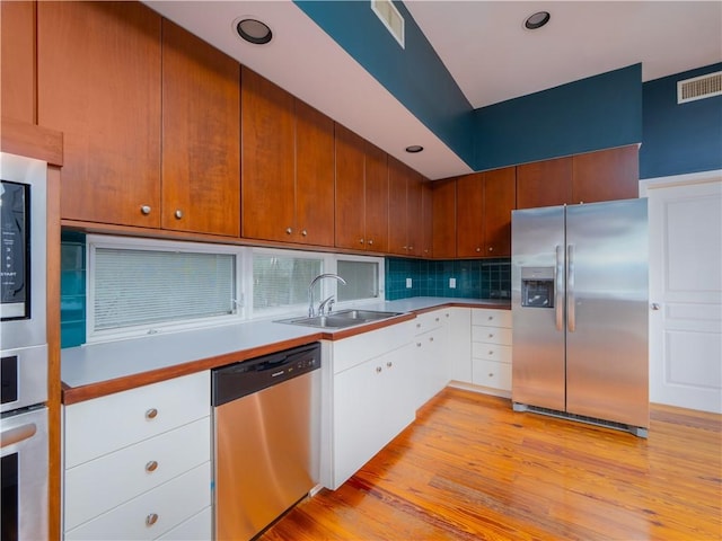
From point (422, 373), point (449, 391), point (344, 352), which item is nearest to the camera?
point (344, 352)

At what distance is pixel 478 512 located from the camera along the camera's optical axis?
5.36ft

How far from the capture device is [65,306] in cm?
131

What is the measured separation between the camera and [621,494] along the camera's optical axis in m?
1.76

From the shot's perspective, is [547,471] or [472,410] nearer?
[547,471]

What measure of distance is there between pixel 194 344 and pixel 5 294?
780 mm

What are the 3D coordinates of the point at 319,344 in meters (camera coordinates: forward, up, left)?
(1.70, -0.39, 0.21)

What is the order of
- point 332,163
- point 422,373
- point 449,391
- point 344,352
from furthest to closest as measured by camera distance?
1. point 449,391
2. point 422,373
3. point 332,163
4. point 344,352

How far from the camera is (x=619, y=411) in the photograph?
2.44m

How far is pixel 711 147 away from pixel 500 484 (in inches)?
126

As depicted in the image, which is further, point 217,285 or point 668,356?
point 668,356

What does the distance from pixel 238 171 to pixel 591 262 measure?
2557mm

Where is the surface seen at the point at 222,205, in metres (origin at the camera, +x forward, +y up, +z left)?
(1.46, 0.29, 0.62)

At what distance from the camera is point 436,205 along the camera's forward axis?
3629mm

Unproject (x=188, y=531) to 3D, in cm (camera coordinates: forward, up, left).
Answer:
(114, -91, 60)

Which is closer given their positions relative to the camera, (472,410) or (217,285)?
(217,285)

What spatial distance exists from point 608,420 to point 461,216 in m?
2.14

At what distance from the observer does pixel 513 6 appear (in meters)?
2.08

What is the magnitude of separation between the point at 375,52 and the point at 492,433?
2603 mm

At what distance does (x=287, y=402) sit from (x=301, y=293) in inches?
41.0

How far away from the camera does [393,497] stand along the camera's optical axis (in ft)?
5.71

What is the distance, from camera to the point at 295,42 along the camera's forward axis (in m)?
1.39

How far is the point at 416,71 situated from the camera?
85.5 inches
